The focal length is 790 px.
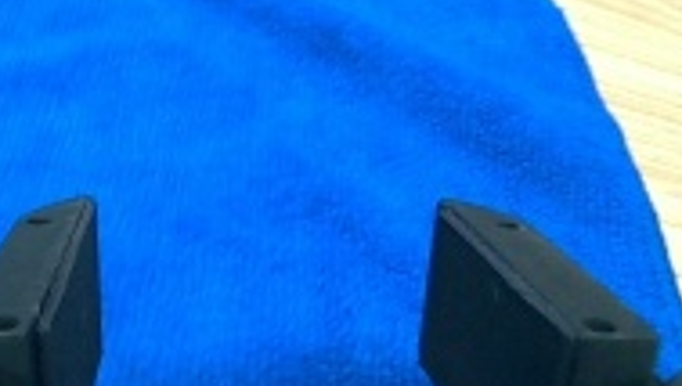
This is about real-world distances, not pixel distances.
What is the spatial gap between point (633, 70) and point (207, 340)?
0.152 m

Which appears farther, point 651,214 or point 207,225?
point 651,214

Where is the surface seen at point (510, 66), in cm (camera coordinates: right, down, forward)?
(4.3, -3.3, 21.8)

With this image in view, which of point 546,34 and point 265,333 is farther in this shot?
point 546,34

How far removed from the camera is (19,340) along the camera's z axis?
71 mm

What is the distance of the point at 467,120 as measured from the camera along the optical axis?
20.1 centimetres

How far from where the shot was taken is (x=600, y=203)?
19.2 cm

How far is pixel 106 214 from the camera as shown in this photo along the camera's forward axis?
0.161m

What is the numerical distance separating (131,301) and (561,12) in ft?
0.496

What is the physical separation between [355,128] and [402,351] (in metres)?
0.061

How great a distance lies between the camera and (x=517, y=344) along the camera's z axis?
0.088 metres

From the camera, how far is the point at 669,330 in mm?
173

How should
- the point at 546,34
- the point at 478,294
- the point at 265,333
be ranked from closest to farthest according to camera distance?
the point at 478,294 → the point at 265,333 → the point at 546,34

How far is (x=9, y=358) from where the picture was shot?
7.1 cm

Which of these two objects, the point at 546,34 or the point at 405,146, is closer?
the point at 405,146

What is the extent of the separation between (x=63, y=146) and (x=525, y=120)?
0.111m

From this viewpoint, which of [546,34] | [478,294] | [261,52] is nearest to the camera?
[478,294]

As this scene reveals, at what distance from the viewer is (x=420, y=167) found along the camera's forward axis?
19.0cm

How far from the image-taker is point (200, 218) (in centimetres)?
16.7

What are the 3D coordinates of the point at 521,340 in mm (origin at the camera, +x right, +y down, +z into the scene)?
(19, 16, 87)

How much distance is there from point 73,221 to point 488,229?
54 millimetres

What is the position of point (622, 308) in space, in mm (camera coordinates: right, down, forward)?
(28, 12, 85)

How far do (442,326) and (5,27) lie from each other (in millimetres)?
138
